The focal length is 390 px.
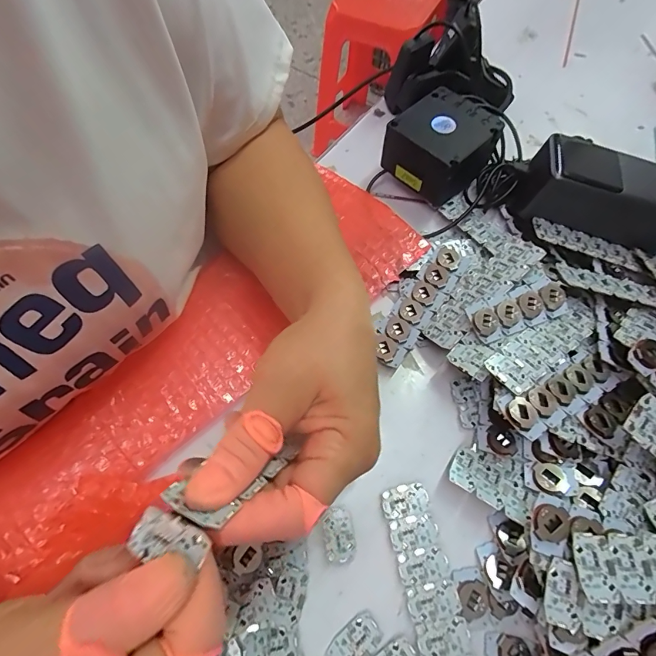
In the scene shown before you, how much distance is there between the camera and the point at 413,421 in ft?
0.910

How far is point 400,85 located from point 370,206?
0.143 m

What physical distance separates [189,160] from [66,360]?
0.132 metres

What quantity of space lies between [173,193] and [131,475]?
0.172 metres

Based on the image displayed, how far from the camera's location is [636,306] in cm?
28.2

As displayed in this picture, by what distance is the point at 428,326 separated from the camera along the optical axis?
0.965 ft

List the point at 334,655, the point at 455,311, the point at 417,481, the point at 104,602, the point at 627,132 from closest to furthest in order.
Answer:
the point at 104,602 < the point at 334,655 < the point at 417,481 < the point at 455,311 < the point at 627,132

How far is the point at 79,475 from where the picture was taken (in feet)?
0.778

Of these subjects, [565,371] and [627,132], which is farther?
[627,132]

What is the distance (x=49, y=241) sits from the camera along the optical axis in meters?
0.178

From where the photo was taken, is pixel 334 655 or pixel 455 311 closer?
pixel 334 655

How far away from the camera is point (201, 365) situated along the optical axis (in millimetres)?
273

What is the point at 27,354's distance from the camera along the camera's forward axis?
0.189m

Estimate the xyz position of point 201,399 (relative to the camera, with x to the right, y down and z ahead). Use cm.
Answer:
(-8.5, 4.8, 26.5)

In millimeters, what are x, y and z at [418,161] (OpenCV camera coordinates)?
(76, -139, 329)

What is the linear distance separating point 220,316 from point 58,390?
0.370 ft

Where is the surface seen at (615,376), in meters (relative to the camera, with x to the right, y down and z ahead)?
(0.191, 0.032, 0.261)

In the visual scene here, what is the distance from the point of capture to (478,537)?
24.6 cm

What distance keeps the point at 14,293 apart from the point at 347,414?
160 mm

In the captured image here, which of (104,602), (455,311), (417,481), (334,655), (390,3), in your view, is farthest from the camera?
(390,3)

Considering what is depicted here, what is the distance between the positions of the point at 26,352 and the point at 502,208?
0.364 metres

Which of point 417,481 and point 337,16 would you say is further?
point 337,16

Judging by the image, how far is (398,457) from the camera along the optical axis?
0.876 ft
